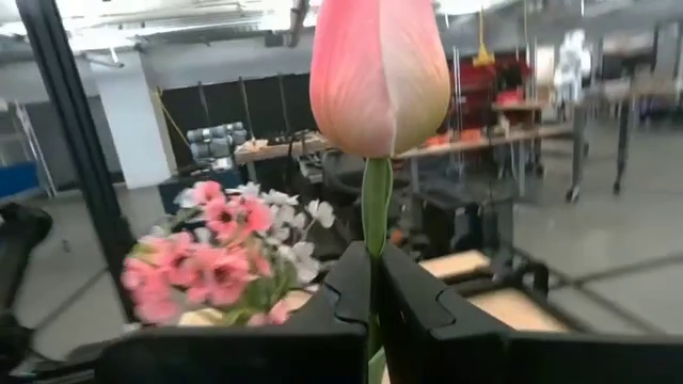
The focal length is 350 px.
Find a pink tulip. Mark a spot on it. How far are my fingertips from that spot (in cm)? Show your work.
Where the fingertips would meet: at (375, 252), depth ≈ 10.9 cm
Pink tulip: at (380, 81), depth ≈ 8.1 cm
Forward = object depth - fingertip depth = 8.1 - 10.9 = -2.8 cm
Right of the fingertips ≈ -0.2 cm
Down from the fingertips ≈ -4.5 cm
Straight-line distance = √(forward² + right² + down²) = √((-2.8)² + (-0.2)² + (-4.5)²) = 5.3 cm
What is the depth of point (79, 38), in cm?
405.0
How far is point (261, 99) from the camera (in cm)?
393.9
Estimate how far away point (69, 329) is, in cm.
229.7
